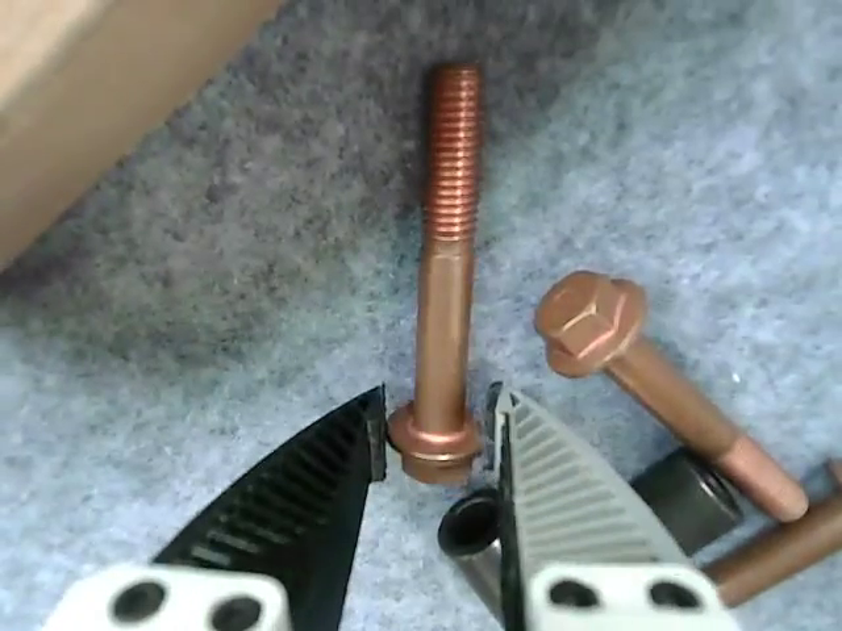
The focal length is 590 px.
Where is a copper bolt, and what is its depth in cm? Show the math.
Position in the image: (449, 263)
Opposite edges: (433, 483), (437, 68)
Size in the image = sqrt((437 - 433)**2 + (483 - 68)**2) = 415 px
Actual size ~ 7.1 cm
Distance from the camera = focal length * actual size / size in the image = 590 * 7.1 / 415 = 10.1 cm
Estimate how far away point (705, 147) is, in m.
0.100
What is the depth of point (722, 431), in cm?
11.5
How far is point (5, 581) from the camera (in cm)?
14.7
